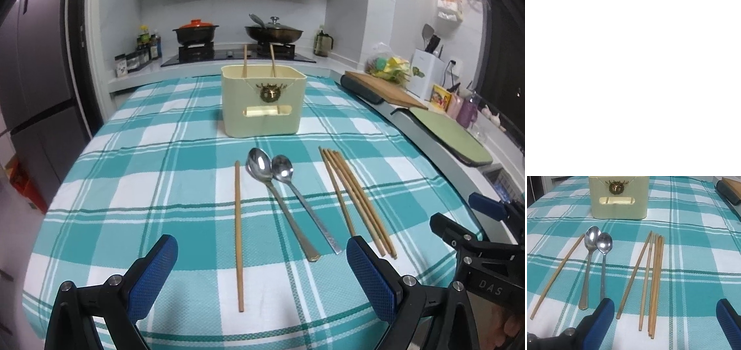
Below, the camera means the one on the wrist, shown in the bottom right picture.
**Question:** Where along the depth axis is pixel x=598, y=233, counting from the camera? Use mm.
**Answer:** 345 millimetres

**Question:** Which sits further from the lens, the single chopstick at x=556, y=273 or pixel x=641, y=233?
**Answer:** pixel x=641, y=233

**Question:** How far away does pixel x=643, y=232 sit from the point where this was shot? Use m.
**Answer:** 0.373 metres

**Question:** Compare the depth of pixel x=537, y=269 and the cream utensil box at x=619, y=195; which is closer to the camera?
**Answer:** pixel x=537, y=269

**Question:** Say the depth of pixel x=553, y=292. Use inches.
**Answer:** 10.0 inches

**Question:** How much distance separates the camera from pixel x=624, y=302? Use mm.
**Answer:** 241 millimetres

